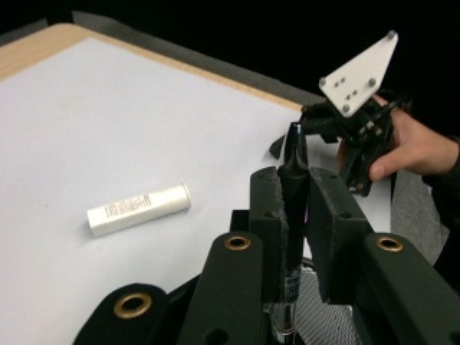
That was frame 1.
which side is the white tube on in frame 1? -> left
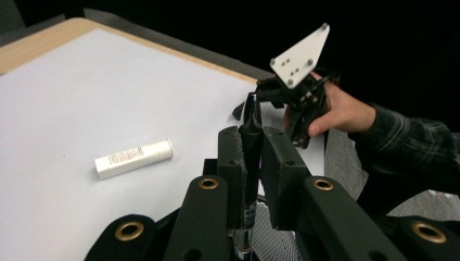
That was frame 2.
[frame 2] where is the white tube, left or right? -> left
